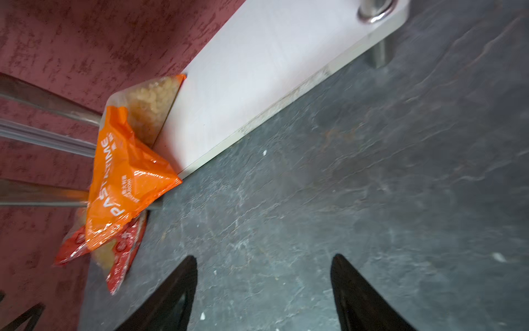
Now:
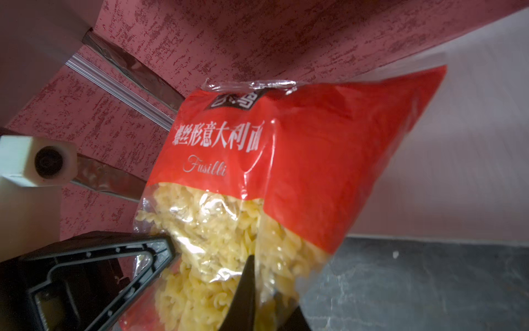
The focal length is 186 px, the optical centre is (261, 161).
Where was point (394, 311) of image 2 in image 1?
[269, 187]
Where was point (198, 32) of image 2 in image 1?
[55, 28]
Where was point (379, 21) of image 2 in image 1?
out of view
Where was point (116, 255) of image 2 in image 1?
moved
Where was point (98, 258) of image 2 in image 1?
moved
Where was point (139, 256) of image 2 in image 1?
moved
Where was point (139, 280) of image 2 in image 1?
moved
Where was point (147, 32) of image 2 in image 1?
out of view
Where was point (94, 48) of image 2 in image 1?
out of view
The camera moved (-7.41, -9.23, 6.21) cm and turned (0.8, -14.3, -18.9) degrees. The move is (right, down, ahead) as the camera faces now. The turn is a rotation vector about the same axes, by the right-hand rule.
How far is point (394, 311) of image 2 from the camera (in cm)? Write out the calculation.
In image 1: (269, 187)
Lens distortion: small, but non-square pixels can throw off triangulation
Estimated depth: about 18.9 cm
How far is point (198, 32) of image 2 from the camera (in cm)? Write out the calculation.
In image 1: (55, 28)
Lens distortion: small, but non-square pixels can throw off triangulation
Estimated depth: about 38.6 cm
